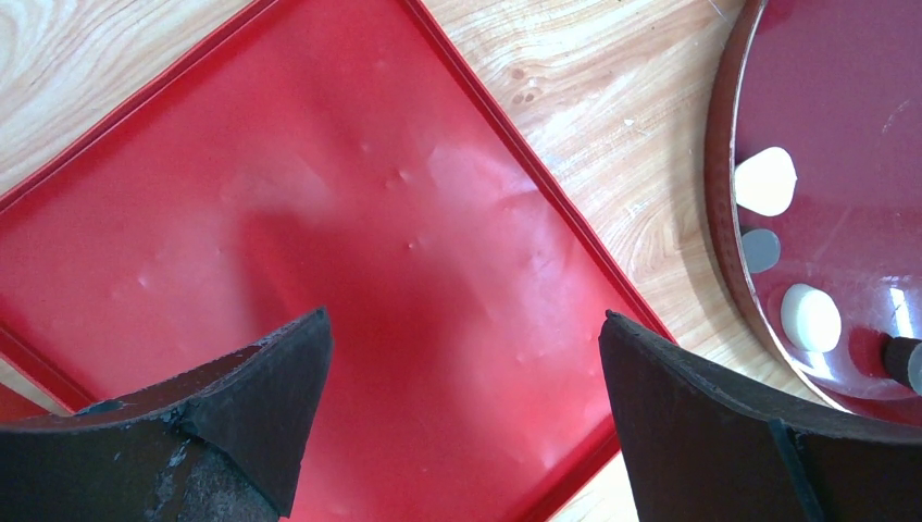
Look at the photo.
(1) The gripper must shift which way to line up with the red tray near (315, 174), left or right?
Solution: left
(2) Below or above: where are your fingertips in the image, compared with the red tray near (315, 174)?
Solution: below
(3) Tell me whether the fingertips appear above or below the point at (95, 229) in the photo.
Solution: below
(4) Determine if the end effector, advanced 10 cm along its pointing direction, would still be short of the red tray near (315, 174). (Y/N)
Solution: N
